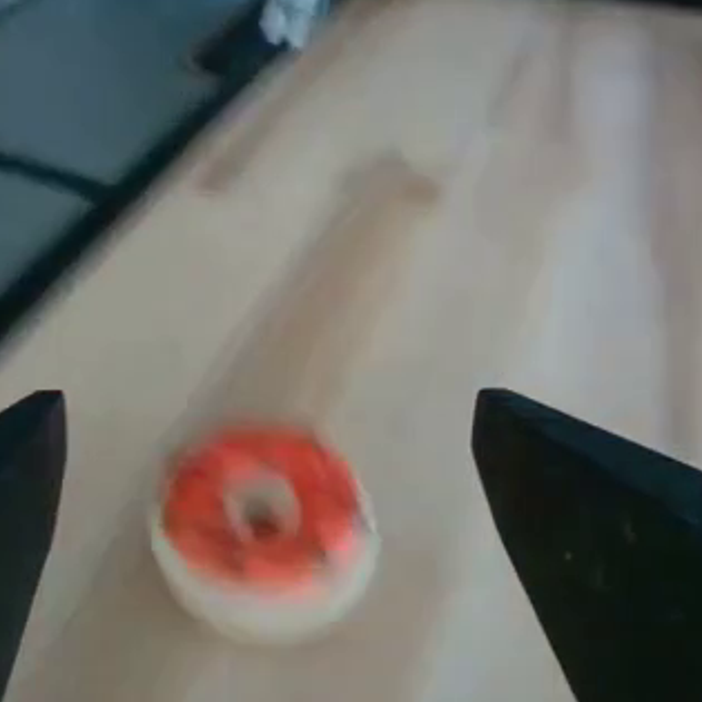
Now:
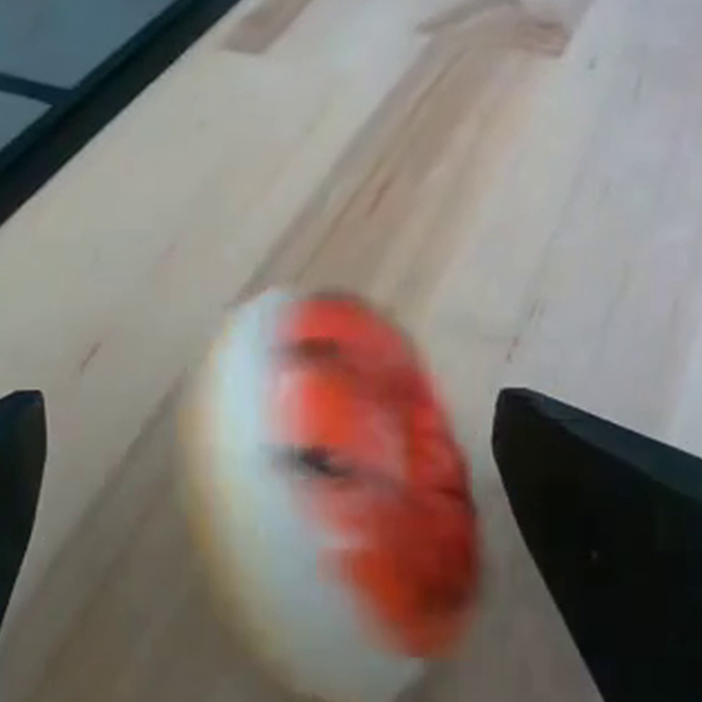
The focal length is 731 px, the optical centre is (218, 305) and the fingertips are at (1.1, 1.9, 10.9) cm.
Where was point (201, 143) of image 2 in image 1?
[183, 267]
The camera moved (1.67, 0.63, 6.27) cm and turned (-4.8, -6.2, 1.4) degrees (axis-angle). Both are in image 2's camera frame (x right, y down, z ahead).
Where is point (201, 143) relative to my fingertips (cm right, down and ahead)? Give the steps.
In image 1: (183, 267)
Lens distortion: small
Corrected for the turn = (183, 267) rotated by (4.8, 6.2, -1.4) degrees = (261, 205)
Disparity in y = 205 - 143 = 62 px
Pixels from centre = 205 - 305 = -100 px
Depth = (focal length * move down - pixels from centre * move ahead) / disparity = (731 * 0.63 - (-100) * 6.27) / 62 = (460.53 - (-627)) / 62 = 1087.53 / 62 = 17.5 cm
Right of the camera = (x - centre x) * depth / focal length = (201 - 218) * 17.5 / 731 = -0.4 cm
Down from the camera = (y - centre y) * depth / focal length = (143 - 305) * 17.5 / 731 = -3.9 cm
From the fingertips = (right, down, depth) - fingertips = (-0.4, -3.9, 17.5) - (1.1, 1.9, 10.9) = (-1.5, -5.8, 6.6) cm
Would closing now pinch that exact spot? no
